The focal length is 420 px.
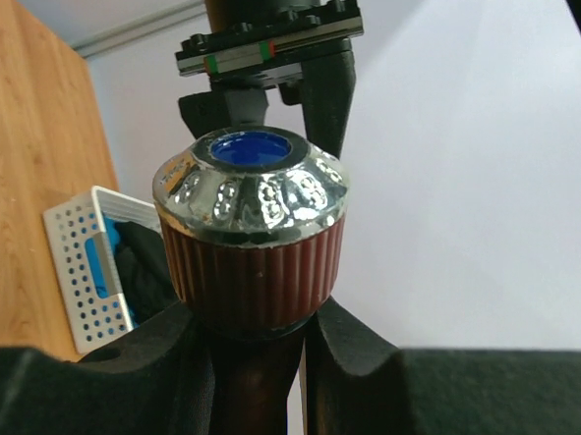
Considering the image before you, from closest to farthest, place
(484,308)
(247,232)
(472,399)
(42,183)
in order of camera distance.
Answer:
(472,399)
(247,232)
(42,183)
(484,308)

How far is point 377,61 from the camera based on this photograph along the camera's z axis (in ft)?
2.727

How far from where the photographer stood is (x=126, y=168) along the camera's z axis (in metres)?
0.841

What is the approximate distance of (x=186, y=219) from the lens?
0.238 feet

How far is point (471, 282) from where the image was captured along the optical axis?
0.764 m

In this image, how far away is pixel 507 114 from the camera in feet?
2.611

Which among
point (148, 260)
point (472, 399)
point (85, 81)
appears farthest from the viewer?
point (85, 81)

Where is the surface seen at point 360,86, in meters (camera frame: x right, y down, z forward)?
(0.136, -0.255, 0.828)

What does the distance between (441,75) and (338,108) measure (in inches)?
28.89

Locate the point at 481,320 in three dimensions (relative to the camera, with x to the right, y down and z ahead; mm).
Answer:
(338, 183, 754)

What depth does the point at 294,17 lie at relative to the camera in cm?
17.3

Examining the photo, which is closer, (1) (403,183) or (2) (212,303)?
(2) (212,303)

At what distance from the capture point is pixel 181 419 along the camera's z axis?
0.076m

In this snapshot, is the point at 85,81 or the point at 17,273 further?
the point at 85,81

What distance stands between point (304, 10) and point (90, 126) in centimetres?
71.9

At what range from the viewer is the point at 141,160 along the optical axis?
84.2cm

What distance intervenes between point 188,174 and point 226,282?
2.1 centimetres

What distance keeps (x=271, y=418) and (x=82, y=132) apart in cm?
75.9

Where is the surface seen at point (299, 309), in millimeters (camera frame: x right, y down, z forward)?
(2, 19, 85)

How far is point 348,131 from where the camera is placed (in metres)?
0.818

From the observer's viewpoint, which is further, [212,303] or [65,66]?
[65,66]

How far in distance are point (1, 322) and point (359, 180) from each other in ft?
1.969

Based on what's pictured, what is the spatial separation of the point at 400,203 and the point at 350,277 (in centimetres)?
16.6
